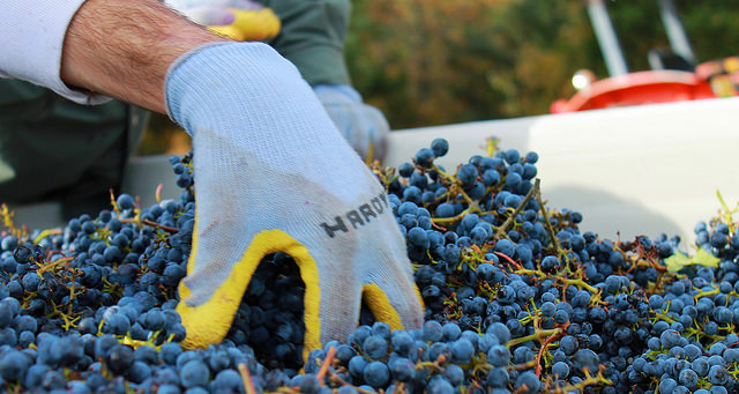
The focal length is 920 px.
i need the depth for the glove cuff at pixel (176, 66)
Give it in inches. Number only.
23.4
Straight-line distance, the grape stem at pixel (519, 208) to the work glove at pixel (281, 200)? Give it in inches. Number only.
6.7
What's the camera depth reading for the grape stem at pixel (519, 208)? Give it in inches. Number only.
24.8
